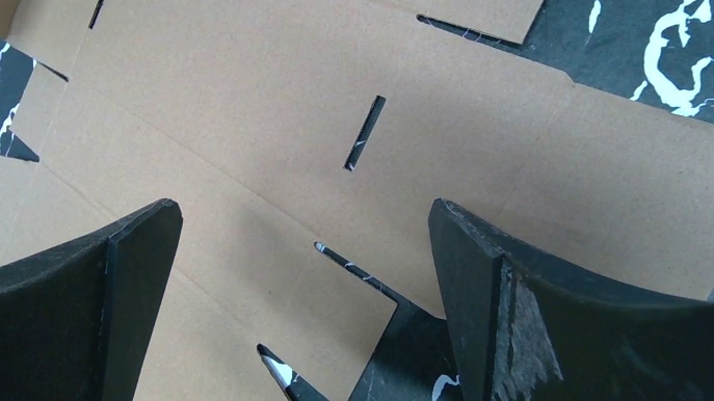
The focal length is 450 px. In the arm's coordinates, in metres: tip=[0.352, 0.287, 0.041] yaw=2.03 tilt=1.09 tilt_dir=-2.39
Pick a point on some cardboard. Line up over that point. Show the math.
Cardboard: pixel (255, 36)
Spot straight below the gripper: (335, 211)
Gap right in the image ≈ -0.037 m
Gap up in the image ≈ 0.076 m
Image right, in the arm's axes = (cos(yaw), sin(yaw)) = (cos(2.03), sin(2.03)) = (-0.443, 0.896)
Image up, in the arm's axes = (-sin(yaw), cos(yaw)) = (-0.896, -0.443)
Move = gap right × image right + gap up × image up = -0.037 × (-0.443, 0.896) + 0.076 × (-0.896, -0.443) = (-0.052, -0.067) m
Target = tip + move = (0.352, 0.287) + (-0.052, -0.067) = (0.300, 0.220) m
Length of the move = √((-0.052)² + (-0.067)²) = 0.085 m
Lined up before the move (within 0.02 m)? 0.085 ≥ 0.02, so no
